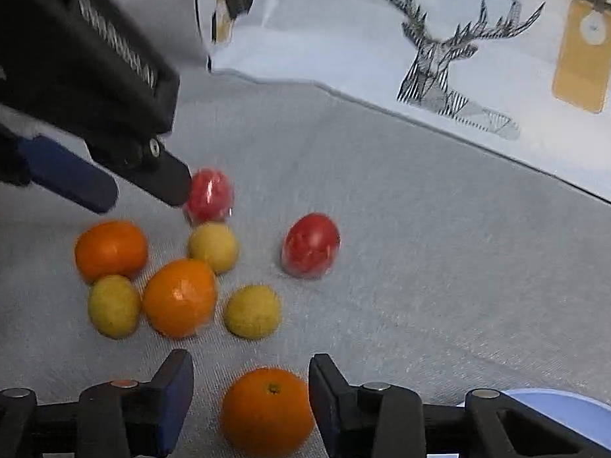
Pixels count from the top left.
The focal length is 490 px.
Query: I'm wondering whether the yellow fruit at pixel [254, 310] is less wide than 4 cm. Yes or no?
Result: yes
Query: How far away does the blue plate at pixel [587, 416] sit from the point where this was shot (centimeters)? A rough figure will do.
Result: 18
